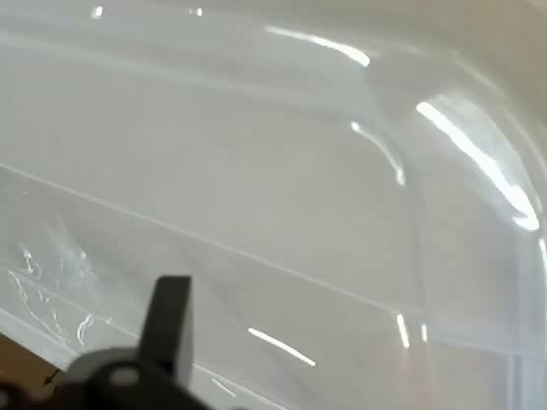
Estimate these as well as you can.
Question: I need to know which of the spot at column 475, row 61 and the spot at column 159, row 3 is farther from the camera. Reply in plain English.
Answer: The spot at column 159, row 3, it's more distant.

Question: Answer this for the image: the spot at column 104, row 144 closer to the camera than the spot at column 395, row 118? Reply YES or NO.
Answer: NO

Question: does the camera sit more than 90 millimeters from the spot at column 213, row 166
Reply YES or NO.
Answer: YES

Question: How far away does the spot at column 412, row 87 sit from the point where this was shot? Reply in plain English.
Answer: Depth: 145 millimeters.

Question: What is the depth value of the spot at column 326, row 61? Reply in plain English.
Answer: About 153 millimeters from the camera.

